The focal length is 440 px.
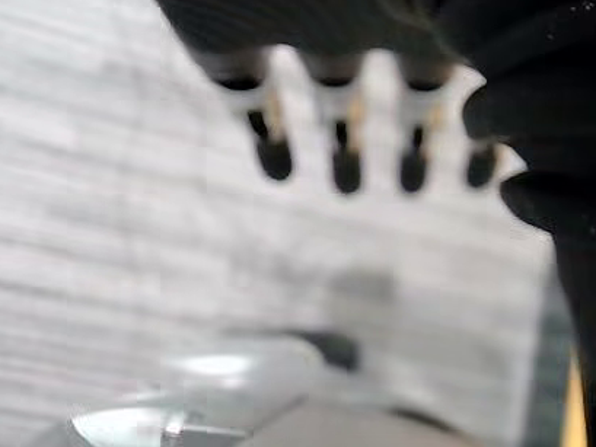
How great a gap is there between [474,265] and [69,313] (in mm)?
510

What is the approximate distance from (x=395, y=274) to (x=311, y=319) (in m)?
0.127

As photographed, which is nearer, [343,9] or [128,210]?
[343,9]

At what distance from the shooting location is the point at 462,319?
566 mm

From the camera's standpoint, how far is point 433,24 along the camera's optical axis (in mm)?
69

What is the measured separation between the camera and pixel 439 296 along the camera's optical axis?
1.873ft

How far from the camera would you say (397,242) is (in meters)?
0.583

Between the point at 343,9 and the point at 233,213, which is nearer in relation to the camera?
the point at 343,9

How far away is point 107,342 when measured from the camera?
541mm

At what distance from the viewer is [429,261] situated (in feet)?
1.906

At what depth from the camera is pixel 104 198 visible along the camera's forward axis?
1.898ft

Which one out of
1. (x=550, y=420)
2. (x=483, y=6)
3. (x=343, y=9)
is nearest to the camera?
(x=483, y=6)

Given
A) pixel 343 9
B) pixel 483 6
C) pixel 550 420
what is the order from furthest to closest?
pixel 550 420
pixel 343 9
pixel 483 6

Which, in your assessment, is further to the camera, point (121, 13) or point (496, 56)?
point (121, 13)

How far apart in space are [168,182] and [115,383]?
0.247 metres

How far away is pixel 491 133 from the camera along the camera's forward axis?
6.6 cm

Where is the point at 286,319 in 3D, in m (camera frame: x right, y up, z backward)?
(-0.013, -0.122, -0.553)

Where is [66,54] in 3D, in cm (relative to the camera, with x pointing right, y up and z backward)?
(-27.5, 20.0, -61.4)

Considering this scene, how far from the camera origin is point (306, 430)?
0.126 meters

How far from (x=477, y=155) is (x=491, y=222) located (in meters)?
0.473

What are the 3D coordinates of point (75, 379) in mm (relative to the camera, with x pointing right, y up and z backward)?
(-251, -180, -530)

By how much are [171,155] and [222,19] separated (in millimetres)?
521

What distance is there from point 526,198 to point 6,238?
616mm
